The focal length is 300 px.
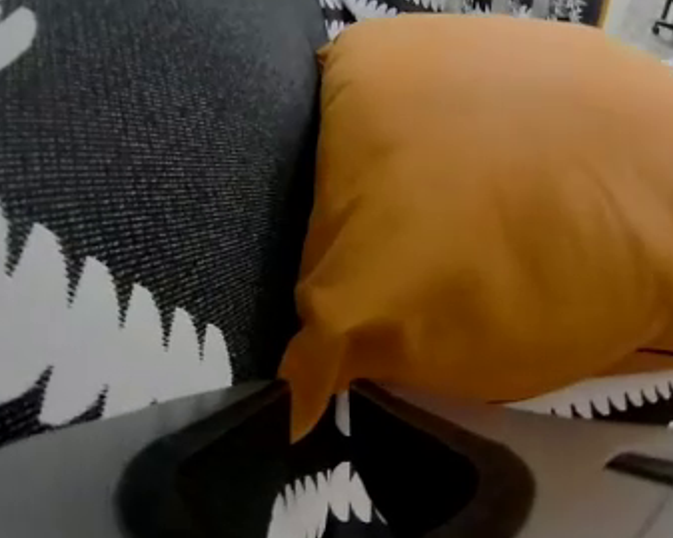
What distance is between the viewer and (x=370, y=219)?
5.30 inches

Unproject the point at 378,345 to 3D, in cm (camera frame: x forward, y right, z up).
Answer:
(13.6, 1.9, -3.4)

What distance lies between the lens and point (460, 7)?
328 millimetres

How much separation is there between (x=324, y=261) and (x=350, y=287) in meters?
0.018

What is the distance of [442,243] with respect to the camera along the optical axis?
0.407 feet

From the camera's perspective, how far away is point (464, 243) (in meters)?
0.124

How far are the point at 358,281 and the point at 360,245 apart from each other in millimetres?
17

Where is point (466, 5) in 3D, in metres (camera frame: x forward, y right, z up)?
(0.326, 0.200, 0.371)

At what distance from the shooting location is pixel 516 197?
12.4 cm

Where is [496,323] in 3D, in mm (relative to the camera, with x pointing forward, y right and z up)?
(119, 66, -23)

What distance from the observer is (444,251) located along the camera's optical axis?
0.405 ft

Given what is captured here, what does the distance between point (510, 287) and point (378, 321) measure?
2.26 inches

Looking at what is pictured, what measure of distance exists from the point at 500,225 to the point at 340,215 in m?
0.073

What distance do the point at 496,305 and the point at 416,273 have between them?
0.036m

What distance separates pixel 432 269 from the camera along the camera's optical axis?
0.123m

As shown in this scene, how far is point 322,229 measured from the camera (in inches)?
5.69

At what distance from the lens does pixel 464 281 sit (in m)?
0.121
